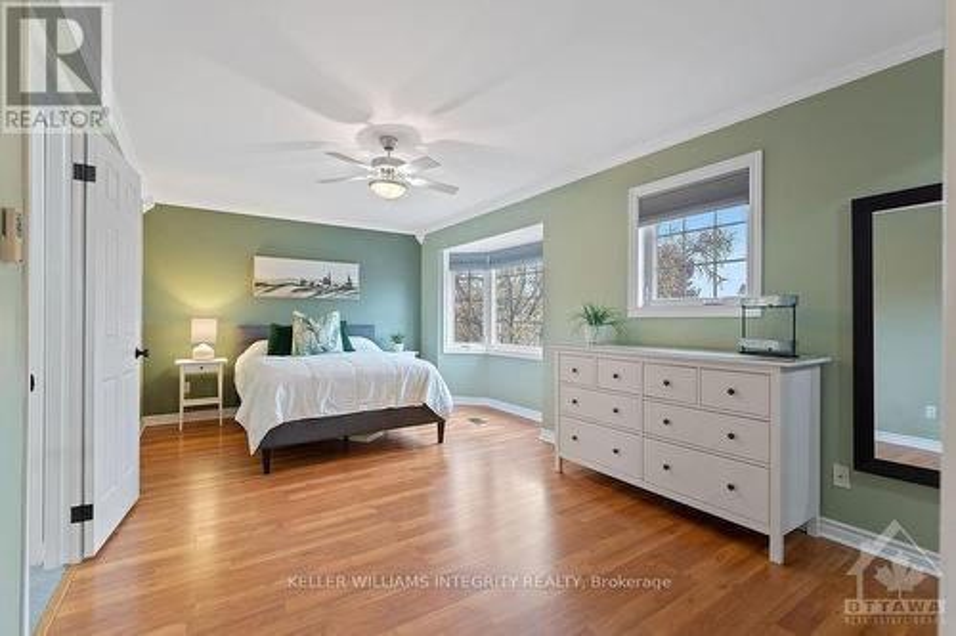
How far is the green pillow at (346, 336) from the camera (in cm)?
504.7
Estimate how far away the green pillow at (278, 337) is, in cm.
468.4
